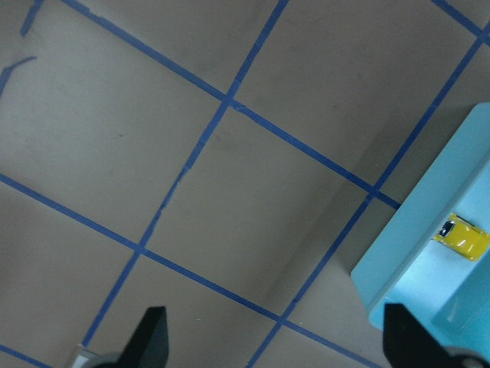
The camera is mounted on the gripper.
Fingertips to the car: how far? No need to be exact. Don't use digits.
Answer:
Four hundred twenty-four millimetres.
